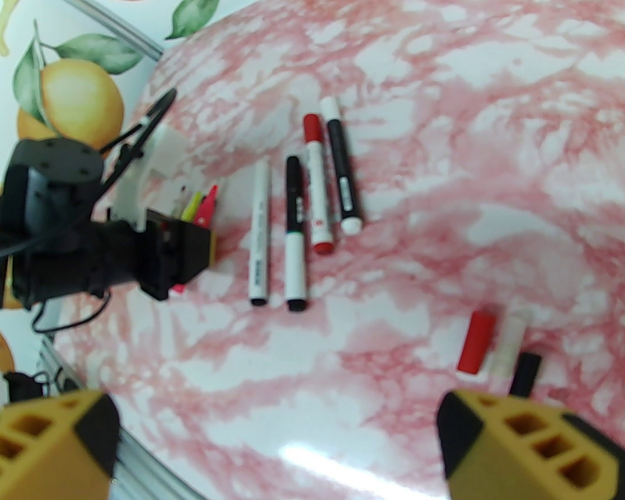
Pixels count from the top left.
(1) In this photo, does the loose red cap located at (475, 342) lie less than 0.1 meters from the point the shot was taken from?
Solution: no
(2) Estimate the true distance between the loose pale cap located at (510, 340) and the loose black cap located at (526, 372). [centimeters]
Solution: 2.3 centimeters
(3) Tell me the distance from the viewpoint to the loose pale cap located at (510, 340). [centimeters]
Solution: 19.4 centimeters
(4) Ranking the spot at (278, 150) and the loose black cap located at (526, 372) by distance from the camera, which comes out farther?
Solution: the spot at (278, 150)
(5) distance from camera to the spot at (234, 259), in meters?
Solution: 0.360 meters
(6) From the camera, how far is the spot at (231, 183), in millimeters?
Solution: 400 millimeters
